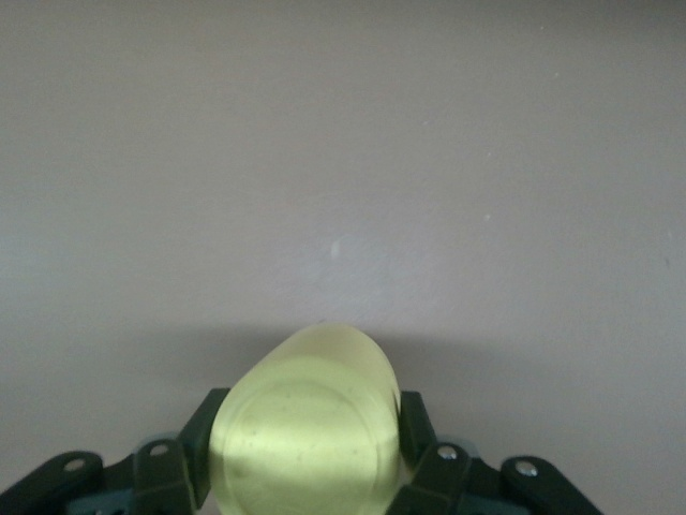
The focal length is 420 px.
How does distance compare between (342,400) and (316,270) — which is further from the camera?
(316,270)

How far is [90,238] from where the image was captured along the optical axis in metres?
0.257

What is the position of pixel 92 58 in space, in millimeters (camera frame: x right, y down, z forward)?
(-168, -133, 272)

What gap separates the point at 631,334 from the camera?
242 millimetres

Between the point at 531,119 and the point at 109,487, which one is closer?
the point at 109,487

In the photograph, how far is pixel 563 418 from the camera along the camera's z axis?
236 millimetres

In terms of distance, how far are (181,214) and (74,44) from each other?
0.461ft

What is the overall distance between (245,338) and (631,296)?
231 millimetres

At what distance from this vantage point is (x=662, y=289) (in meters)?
0.245

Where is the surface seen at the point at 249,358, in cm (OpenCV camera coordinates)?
(-5.7, 5.9, 24.5)

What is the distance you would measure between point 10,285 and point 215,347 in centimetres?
13.5

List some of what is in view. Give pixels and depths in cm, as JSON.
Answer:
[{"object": "yellow cup", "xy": [311, 429], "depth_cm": 12.2}]

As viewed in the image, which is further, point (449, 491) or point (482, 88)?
point (482, 88)

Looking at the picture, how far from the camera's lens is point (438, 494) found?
0.092 meters

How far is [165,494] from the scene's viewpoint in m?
0.091

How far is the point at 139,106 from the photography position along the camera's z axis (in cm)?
26.7

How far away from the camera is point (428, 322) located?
0.806 feet

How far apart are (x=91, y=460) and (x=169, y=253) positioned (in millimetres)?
162
